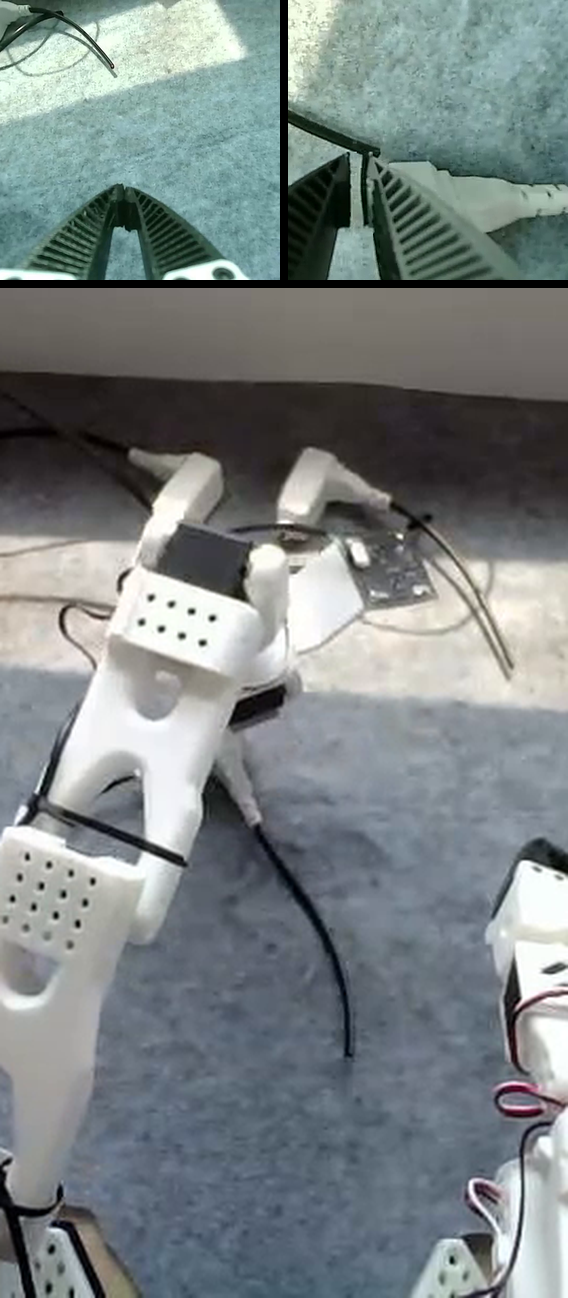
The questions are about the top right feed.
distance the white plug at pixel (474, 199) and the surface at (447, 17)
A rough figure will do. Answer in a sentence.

From the white plug at pixel (474, 199) to the surface at (447, 17) it is 2 inches.

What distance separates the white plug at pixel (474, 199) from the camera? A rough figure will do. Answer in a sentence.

From the viewpoint of this photo, the white plug at pixel (474, 199) is 5 inches away.

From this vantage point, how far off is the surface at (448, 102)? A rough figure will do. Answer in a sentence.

The surface at (448, 102) sits 6 inches from the camera.

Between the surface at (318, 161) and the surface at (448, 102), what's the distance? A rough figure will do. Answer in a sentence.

Taking depth into account, the surface at (318, 161) and the surface at (448, 102) are 2 inches apart.

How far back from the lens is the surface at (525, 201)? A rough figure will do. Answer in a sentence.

Measured from the camera, the surface at (525, 201) is 6 inches away.

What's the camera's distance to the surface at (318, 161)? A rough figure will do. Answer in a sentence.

The camera sees the surface at (318, 161) at a depth of 6 inches.

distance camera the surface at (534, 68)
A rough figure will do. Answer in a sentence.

From where the picture was taken, the surface at (534, 68) is about 5 inches away.

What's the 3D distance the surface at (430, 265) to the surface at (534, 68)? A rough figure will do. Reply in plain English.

Straight-line distance, the surface at (430, 265) to the surface at (534, 68): 3 inches.

